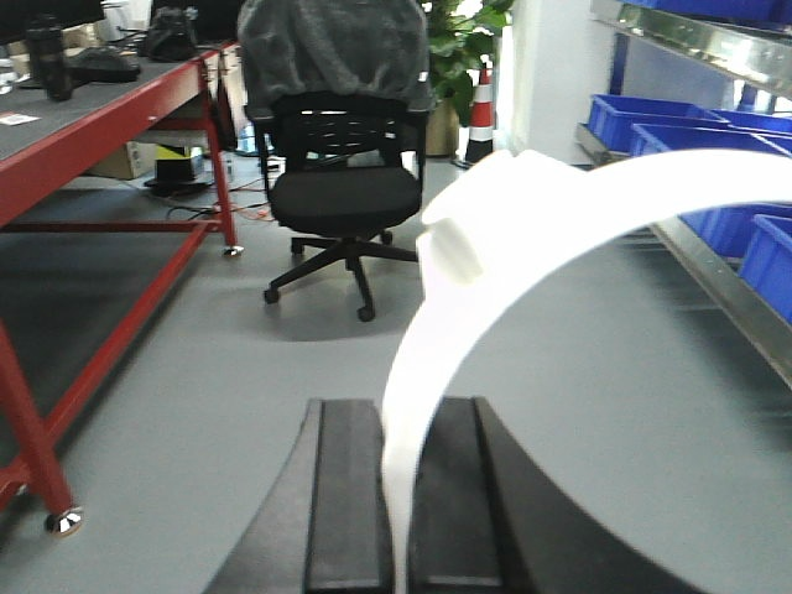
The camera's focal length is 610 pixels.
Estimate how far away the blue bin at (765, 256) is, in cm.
137.8
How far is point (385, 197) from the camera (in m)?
1.950
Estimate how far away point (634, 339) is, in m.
1.920
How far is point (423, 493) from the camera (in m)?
0.087
